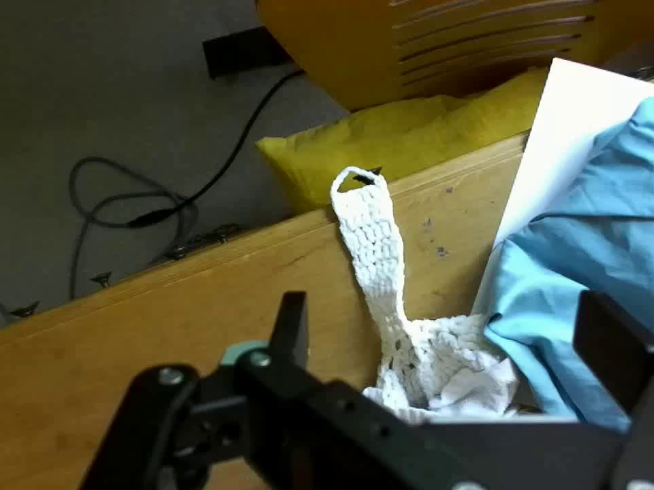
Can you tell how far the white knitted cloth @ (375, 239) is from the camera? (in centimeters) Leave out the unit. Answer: 40.6
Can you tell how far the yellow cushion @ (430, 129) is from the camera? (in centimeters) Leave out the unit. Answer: 64.1
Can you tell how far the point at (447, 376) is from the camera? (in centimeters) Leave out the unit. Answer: 38.4
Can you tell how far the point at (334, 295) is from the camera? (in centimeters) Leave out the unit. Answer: 42.1
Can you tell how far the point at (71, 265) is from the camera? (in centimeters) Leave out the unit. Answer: 124.5
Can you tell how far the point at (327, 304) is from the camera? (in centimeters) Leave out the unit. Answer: 42.3
